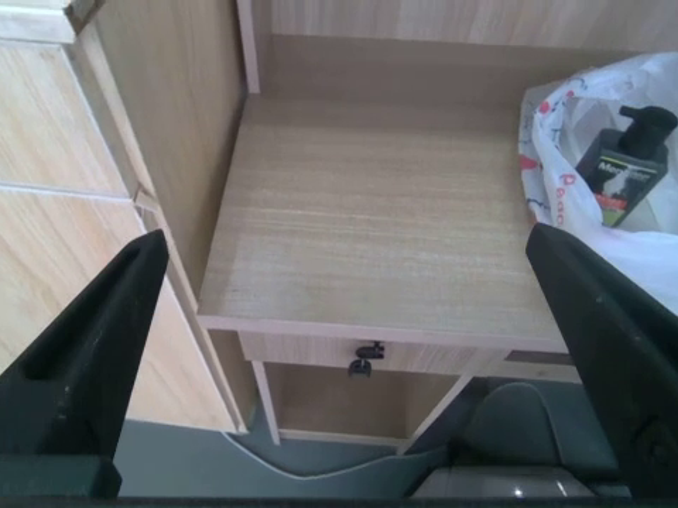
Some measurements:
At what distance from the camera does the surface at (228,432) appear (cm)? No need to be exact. 105 centimetres
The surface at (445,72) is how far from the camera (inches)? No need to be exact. 27 inches
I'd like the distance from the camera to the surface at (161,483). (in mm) 976 millimetres
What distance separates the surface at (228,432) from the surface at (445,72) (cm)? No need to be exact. 86 centimetres
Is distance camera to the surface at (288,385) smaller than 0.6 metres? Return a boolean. false
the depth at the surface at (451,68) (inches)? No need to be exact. 27 inches
